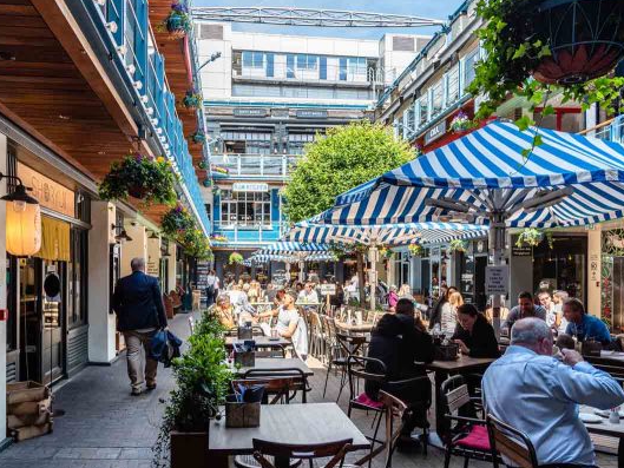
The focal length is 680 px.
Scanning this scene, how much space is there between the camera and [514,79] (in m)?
3.86

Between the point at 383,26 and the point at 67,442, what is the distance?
177ft

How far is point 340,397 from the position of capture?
968 cm

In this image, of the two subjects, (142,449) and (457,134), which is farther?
(457,134)

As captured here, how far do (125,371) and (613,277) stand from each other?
41.2 ft

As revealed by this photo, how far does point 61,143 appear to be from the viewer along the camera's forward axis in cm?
871

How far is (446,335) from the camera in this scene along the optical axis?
32.6ft

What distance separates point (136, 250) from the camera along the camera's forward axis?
17.6 m

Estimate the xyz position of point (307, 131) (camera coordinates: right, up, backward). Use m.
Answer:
(-0.35, 7.86, -52.06)

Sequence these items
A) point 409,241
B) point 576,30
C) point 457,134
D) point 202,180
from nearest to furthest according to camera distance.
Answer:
1. point 576,30
2. point 409,241
3. point 457,134
4. point 202,180

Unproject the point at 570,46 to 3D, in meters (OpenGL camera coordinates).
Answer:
(1.35, 0.98, -3.49)

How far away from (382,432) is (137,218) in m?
11.3

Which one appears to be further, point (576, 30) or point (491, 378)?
point (491, 378)

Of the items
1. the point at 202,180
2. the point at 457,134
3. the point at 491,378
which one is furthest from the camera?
the point at 202,180

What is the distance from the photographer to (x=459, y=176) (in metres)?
6.02

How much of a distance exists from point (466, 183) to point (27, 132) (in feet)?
16.7

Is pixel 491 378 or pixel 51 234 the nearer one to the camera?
pixel 491 378

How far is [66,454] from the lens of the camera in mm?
6695

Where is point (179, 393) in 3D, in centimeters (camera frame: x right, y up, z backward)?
(-89, -107, -457)

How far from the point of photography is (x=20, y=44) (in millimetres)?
4959

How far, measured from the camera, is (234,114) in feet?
169

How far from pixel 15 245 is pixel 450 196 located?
5.13 meters

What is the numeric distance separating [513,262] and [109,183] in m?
15.9
